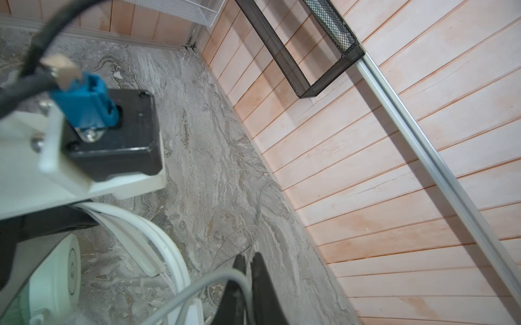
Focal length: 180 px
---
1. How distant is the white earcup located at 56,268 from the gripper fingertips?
It measures 23.3 centimetres.
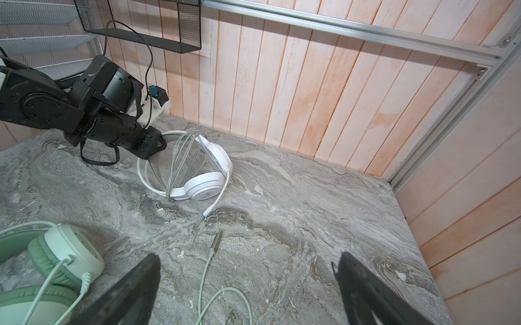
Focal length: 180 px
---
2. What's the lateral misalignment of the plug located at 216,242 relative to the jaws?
6.2 centimetres left to line up with the plug located at 216,242.
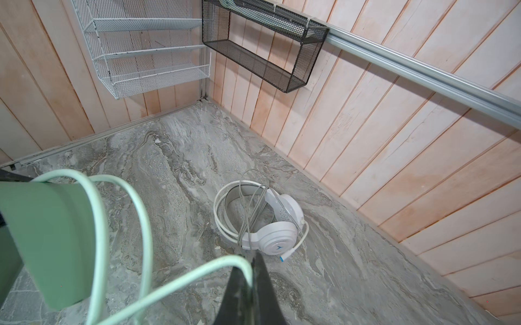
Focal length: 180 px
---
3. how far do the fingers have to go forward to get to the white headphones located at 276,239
Looks like 20.7 centimetres.
